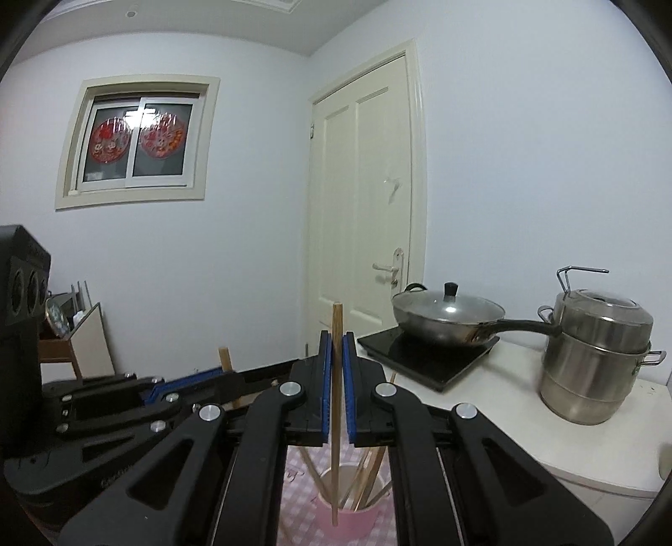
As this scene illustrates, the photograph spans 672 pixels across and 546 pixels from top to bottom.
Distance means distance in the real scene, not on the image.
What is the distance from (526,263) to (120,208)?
1922mm

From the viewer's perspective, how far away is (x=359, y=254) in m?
1.31

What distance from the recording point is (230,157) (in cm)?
141.5

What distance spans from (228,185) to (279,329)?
1.03 m

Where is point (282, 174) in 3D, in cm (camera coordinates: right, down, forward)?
(-35.1, -66.3, 161.8)

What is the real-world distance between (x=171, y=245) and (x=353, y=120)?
126.1 centimetres

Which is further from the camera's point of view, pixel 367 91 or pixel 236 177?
pixel 236 177

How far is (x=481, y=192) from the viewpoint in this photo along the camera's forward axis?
763 mm

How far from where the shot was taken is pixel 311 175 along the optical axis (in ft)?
5.33

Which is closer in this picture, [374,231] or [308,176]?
[374,231]

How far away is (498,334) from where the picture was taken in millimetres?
736

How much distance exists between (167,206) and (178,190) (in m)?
0.12

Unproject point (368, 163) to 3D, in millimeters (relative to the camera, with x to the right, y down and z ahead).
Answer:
(165, -545, 1200)

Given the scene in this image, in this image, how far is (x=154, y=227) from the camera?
123.2 cm

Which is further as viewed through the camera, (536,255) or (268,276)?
(268,276)

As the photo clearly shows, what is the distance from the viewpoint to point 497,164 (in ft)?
2.27

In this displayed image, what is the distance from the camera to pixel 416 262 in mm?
1021
